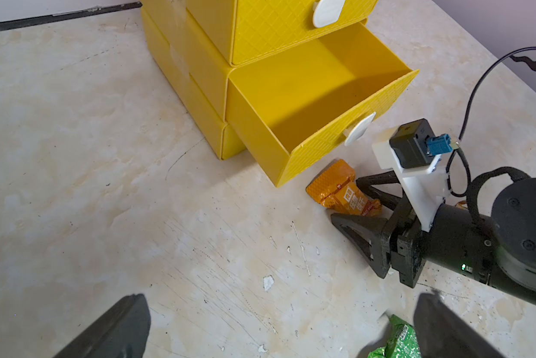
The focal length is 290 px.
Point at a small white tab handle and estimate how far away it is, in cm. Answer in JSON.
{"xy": [353, 132], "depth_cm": 28.7}
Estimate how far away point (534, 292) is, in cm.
22.9
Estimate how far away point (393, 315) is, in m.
0.31
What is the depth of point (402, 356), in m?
0.28
